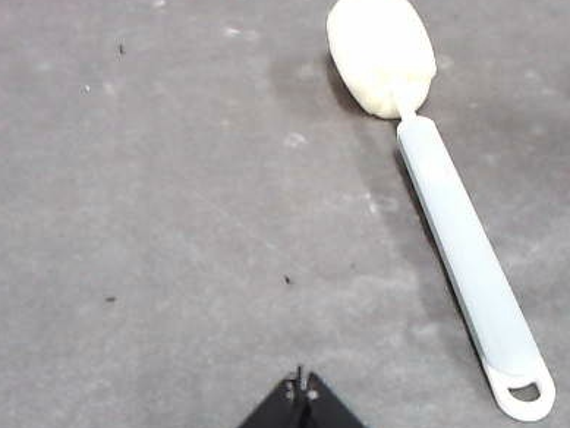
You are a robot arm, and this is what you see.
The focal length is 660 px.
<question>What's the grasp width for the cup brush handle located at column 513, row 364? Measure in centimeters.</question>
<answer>1.9 cm</answer>
